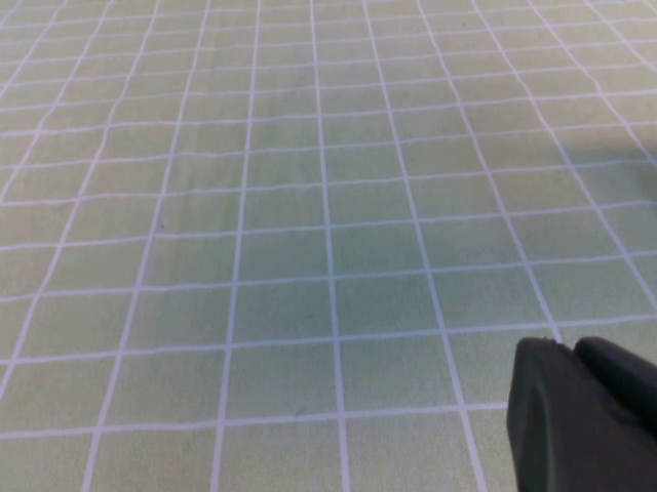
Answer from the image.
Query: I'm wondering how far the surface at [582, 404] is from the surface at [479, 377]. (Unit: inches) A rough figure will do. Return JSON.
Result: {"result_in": 7}
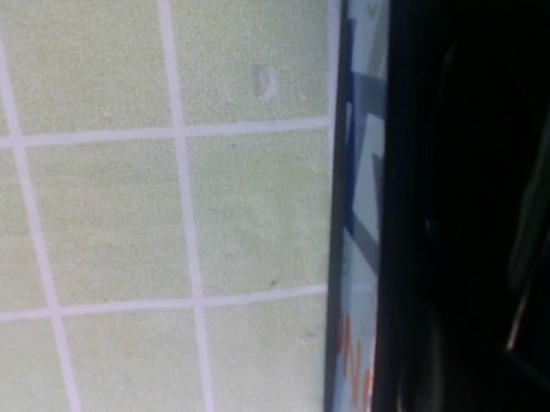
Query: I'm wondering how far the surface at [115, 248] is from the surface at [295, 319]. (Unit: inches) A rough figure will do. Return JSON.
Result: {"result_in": 2}
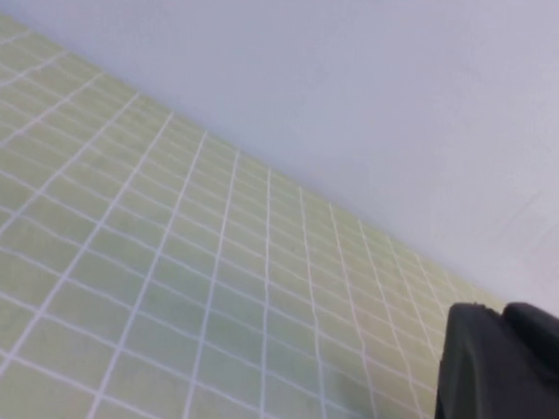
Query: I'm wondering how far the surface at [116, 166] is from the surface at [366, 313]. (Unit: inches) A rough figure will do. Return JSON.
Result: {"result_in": 10}
